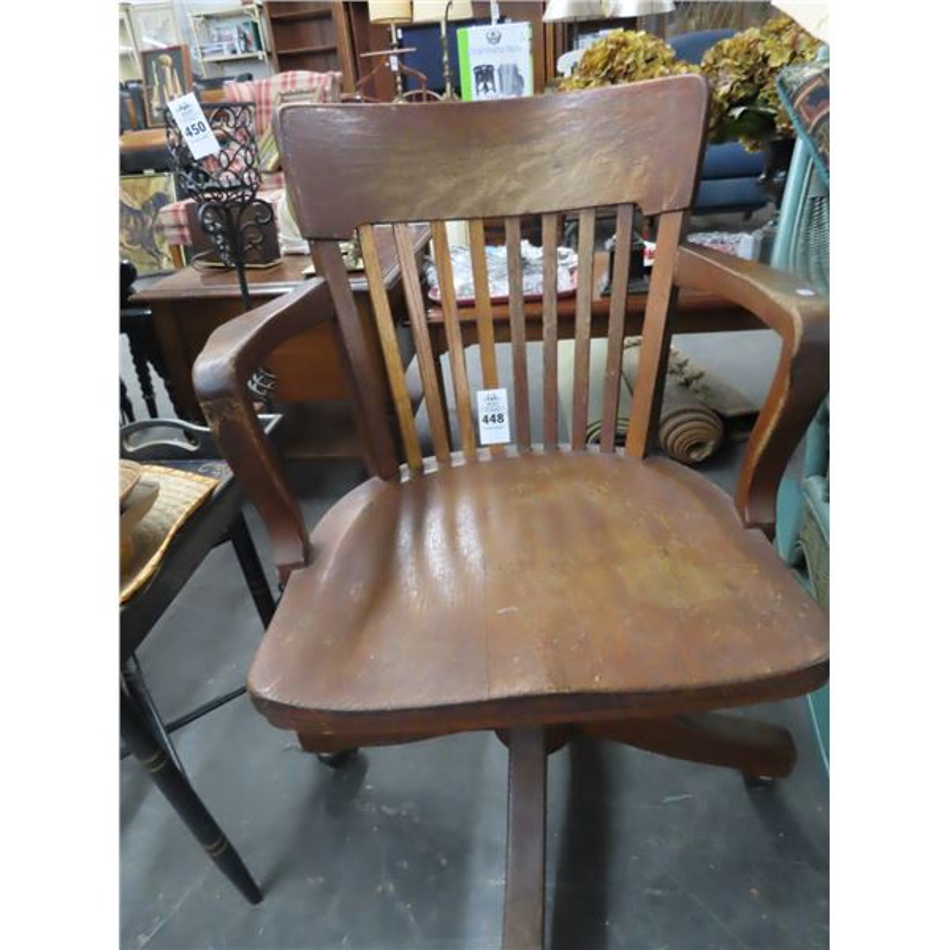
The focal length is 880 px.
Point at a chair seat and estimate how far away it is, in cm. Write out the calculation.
Location: (534, 604)
Endpoints: (273, 623), (800, 589)
Size in the image = √((800 - 273)² + (623 - 589)²) = 528 px
True size ≈ 50.8 cm
Depth = focal length · true size / size in the image = 880 · 50.8 / 528 = 84.7 cm
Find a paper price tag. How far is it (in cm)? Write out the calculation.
Location: (193, 125)
Endpoints: (179, 98), (209, 154)
Size in the image = √((209 - 179)² + (154 - 98)²) = 64 px
True size ≈ 8.9 cm
Depth = focal length · true size / size in the image = 880 · 8.9 / 64 = 122.4 cm
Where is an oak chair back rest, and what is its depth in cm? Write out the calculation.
Location: (477, 190)
Endpoints: (328, 282), (695, 184)
Size in the image = √((695 - 328)² + (282 - 184)²) = 380 px
True size ≈ 44.1 cm
Depth = focal length · true size / size in the image = 880 · 44.1 / 380 = 102.1 cm
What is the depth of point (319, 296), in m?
0.991
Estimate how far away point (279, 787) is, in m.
1.224
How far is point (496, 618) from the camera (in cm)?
83.7
